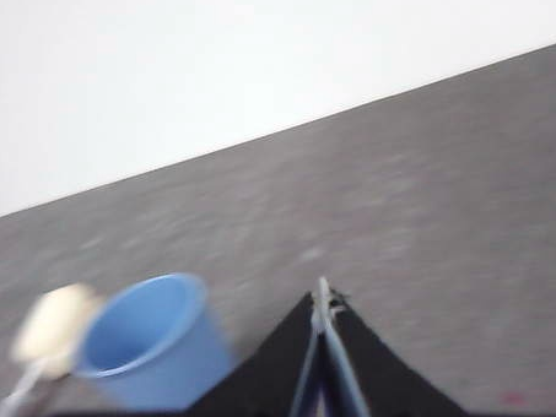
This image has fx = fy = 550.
**Where along the depth axis is the surface at (490, 291), counting from the camera?
1: 289.5 cm 2: 75.6 cm 3: 147.9 cm 4: 38.6 cm**
4: 38.6 cm

**How long would a straight line from the surface at (395, 369) to the surface at (20, 61) be?
1: 372.5 cm 2: 178.9 cm 3: 85.9 cm**
3: 85.9 cm

**Please estimate how far the surface at (250, 12) lies from the surface at (15, 258).
1: 48.5 cm 2: 79.6 cm 3: 29.5 cm**
1: 48.5 cm

**What's the camera depth reading for the surface at (23, 374)?
1: 120.1 cm 2: 55.6 cm 3: 81.7 cm 4: 176.5 cm**
2: 55.6 cm

